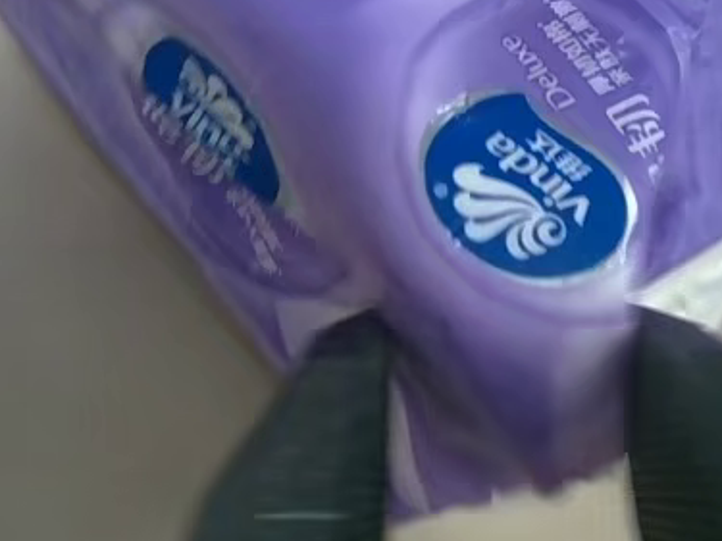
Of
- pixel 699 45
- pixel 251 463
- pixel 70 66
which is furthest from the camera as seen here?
pixel 70 66

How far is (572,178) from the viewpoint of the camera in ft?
0.294

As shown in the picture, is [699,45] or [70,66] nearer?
[699,45]

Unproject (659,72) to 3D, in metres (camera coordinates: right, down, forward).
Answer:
(0.041, -0.027, 0.102)

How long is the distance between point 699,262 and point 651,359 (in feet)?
0.086

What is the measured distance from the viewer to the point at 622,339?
8.5cm

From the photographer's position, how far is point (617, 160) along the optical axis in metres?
0.092

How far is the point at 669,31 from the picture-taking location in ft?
0.347

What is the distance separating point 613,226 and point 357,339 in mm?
33

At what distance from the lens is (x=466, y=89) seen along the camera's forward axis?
0.304 feet

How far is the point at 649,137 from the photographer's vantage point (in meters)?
0.097

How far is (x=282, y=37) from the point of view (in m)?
0.091

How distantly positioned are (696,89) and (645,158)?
0.022 m

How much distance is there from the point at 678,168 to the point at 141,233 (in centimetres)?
9.5

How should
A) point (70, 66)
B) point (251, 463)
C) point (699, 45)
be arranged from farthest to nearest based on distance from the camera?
point (70, 66) > point (699, 45) > point (251, 463)

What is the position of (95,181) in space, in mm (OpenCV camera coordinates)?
(-50, -17, 150)

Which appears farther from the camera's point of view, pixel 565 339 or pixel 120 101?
pixel 120 101

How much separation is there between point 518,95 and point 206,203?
5.6cm

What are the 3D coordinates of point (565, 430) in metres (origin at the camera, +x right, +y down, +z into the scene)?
(0.023, 0.018, 0.085)

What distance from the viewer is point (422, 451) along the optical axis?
0.099 meters

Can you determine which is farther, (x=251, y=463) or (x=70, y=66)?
(x=70, y=66)

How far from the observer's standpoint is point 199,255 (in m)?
0.137
